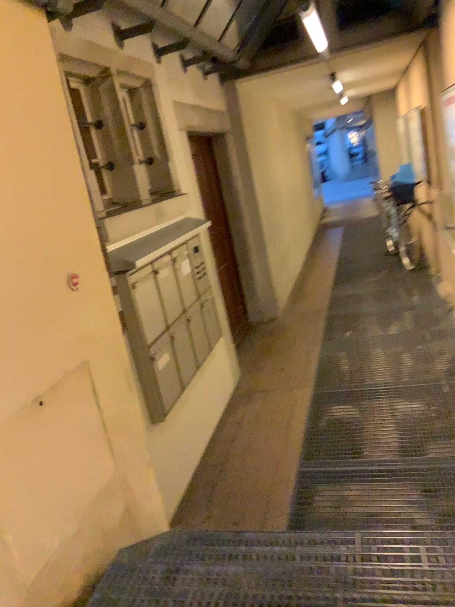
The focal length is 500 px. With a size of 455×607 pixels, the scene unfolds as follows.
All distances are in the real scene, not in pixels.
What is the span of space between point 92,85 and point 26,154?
4.41 ft

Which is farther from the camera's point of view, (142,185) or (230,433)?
(230,433)

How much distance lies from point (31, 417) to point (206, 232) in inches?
87.5

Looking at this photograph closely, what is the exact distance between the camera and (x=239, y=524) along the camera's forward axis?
259 cm

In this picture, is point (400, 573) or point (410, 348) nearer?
point (400, 573)

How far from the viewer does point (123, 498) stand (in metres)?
2.15

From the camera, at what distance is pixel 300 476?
288 cm

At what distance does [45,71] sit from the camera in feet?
6.15

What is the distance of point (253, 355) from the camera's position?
472cm

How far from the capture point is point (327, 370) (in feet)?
13.8

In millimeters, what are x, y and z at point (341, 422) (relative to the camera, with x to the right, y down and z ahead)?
(773, 842, 3377)

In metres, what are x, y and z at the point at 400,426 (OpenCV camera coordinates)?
(1.10, 0.82, 3.18)

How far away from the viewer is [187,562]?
1794 mm

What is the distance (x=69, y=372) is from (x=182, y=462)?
131cm

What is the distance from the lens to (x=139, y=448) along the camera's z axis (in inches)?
87.2

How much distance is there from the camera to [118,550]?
6.68 feet

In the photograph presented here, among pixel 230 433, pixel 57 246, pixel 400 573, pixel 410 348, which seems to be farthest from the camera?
pixel 410 348

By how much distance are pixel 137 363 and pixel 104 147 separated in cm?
128

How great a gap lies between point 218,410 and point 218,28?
272 cm

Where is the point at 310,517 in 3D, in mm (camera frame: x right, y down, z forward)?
(395, 1034, 2359)

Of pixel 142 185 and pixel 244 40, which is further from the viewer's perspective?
pixel 244 40

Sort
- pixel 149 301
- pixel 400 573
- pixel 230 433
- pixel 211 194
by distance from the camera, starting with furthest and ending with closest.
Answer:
pixel 211 194 > pixel 230 433 > pixel 149 301 > pixel 400 573

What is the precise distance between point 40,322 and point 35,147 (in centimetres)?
63
